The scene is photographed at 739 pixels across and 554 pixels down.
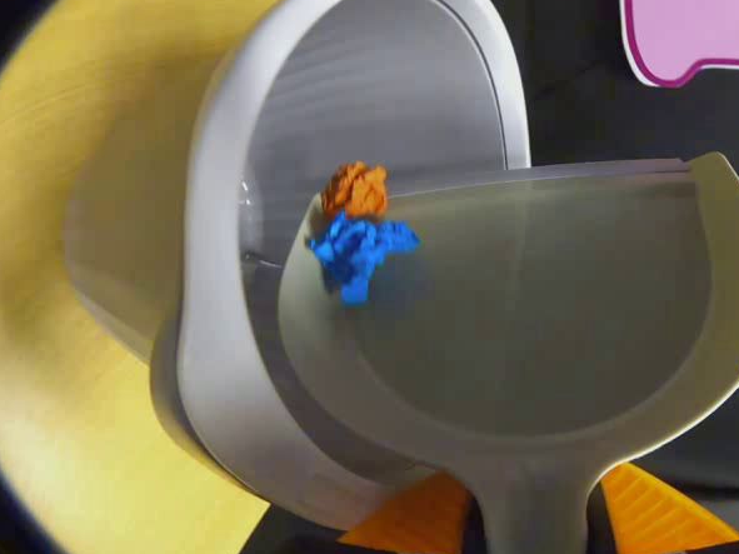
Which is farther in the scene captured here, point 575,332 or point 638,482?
point 575,332

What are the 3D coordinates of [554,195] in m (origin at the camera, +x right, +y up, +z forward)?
(0.080, 0.042, 0.161)

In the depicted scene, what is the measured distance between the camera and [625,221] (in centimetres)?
14.4

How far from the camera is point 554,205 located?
0.525 ft

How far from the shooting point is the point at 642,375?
0.122 m

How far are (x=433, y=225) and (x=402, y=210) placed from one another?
1.9 centimetres

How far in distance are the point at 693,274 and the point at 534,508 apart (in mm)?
125

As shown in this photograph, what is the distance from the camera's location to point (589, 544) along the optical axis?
69mm

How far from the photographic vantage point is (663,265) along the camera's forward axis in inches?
5.23

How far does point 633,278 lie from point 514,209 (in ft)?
0.210

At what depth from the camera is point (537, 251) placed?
0.160 m

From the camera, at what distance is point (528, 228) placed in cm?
16.4

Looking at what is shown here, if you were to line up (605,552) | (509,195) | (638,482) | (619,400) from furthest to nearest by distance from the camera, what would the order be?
(509,195) → (619,400) → (638,482) → (605,552)

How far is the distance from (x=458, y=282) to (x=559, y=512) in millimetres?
116

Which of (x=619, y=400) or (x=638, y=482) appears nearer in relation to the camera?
(x=638, y=482)

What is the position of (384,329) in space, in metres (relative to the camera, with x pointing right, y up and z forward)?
(0.006, -0.027, 0.182)

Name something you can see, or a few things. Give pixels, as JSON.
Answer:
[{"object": "paper scraps", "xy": [353, 233]}, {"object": "dustpan", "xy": [548, 319]}, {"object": "bin", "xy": [336, 71]}]

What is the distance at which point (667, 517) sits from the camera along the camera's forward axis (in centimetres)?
6.4
